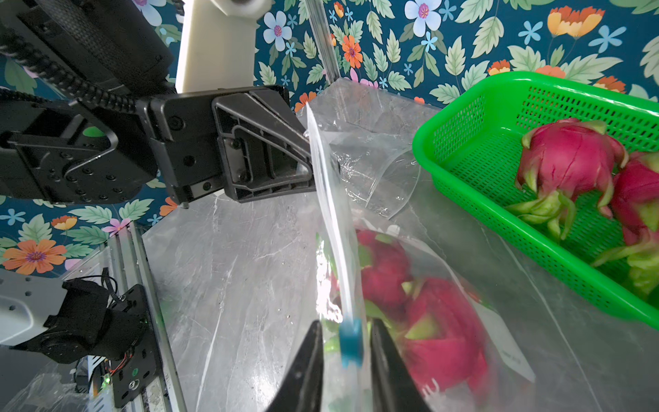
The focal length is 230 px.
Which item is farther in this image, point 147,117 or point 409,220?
point 409,220

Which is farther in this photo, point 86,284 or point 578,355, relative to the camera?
point 86,284

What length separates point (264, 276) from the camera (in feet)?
1.419

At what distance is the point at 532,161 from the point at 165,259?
721 millimetres

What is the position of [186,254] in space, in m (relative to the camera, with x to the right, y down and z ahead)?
(-0.342, 0.112, 0.514)

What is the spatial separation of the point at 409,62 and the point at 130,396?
810 millimetres

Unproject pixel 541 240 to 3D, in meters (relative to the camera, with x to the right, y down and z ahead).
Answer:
(0.222, 0.042, 0.255)

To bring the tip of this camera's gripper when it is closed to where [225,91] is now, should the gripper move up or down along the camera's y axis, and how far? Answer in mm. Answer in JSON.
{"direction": "up", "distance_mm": 112}

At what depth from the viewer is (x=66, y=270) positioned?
1.946 ft

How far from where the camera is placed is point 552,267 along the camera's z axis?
29.9cm

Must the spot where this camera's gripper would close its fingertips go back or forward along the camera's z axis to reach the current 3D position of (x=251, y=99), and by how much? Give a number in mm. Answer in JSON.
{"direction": "forward", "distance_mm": 44}

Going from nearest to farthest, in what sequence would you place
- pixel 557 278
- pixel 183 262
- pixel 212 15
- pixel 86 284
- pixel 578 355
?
1. pixel 212 15
2. pixel 578 355
3. pixel 557 278
4. pixel 86 284
5. pixel 183 262

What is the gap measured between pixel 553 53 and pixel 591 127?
0.175m

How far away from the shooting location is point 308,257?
0.431 metres

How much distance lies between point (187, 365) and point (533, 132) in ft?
2.099

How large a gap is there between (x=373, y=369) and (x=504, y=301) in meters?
0.322

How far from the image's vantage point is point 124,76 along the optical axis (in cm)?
15.3

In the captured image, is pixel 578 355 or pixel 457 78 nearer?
pixel 578 355

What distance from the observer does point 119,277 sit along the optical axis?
527mm

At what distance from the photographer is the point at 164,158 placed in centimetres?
13.3

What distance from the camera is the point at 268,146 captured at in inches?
5.76

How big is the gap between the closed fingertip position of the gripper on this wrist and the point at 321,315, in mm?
97

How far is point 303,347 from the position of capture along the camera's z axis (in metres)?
0.076

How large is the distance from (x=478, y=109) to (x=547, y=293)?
0.307m

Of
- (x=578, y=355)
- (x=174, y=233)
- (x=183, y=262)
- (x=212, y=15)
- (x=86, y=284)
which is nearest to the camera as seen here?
(x=212, y=15)

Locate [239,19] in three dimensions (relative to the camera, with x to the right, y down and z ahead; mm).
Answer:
(-58, -97, 132)

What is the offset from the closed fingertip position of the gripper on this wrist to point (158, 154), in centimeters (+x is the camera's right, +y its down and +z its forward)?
(-10.7, -7.6, 3.9)
